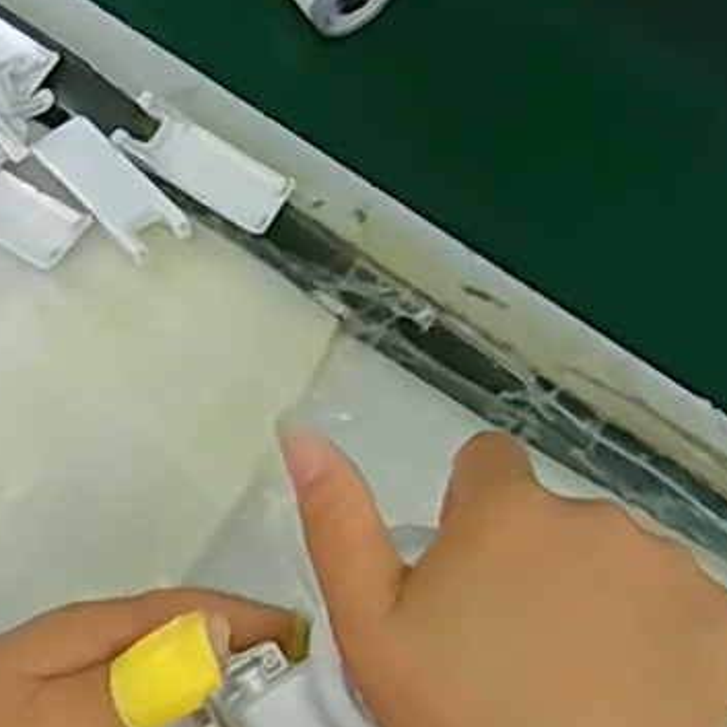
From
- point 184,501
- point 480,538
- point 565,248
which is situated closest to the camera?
point 480,538

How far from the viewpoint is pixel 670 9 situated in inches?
32.89

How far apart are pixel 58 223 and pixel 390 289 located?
0.620 feet

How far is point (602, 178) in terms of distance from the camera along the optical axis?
87.1cm

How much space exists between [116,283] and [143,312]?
0.072ft

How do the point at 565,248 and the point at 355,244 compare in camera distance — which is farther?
the point at 565,248

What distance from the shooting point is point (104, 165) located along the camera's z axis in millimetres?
632

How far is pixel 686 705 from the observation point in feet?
0.923

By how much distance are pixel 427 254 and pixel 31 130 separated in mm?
240

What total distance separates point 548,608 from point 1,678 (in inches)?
5.61

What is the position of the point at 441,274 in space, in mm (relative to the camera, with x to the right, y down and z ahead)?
(42, -51, 661)

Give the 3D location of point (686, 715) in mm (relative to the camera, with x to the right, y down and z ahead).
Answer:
(71, 79, 280)

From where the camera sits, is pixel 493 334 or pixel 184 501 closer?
pixel 184 501

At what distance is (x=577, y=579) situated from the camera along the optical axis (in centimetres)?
28.9

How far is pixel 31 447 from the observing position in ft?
1.915

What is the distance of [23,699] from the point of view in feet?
0.965

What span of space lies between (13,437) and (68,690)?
0.309 m

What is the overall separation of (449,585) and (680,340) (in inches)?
22.82

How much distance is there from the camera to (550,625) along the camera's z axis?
0.929 ft

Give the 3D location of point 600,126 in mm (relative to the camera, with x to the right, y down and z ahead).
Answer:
(169, -174, 860)

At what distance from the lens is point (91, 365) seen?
59.9 centimetres

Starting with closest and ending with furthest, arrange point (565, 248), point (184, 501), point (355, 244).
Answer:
point (184, 501) → point (355, 244) → point (565, 248)
